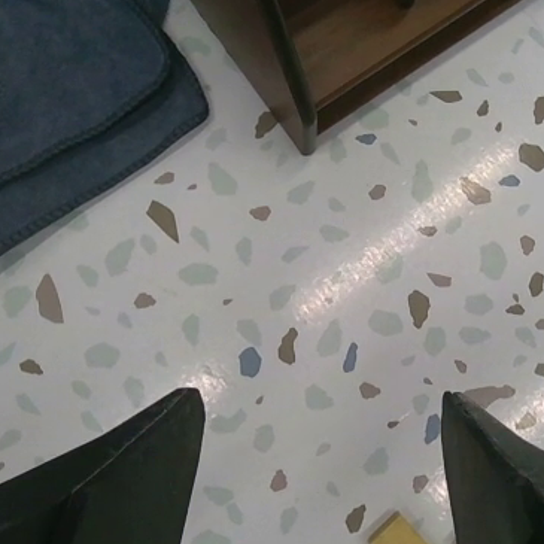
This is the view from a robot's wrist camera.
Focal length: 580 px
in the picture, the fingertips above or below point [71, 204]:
below
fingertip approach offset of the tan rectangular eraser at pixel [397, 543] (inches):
1.0
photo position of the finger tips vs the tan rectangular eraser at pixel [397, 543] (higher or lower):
higher
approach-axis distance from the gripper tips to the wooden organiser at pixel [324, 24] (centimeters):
21.5
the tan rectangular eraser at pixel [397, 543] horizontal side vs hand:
right
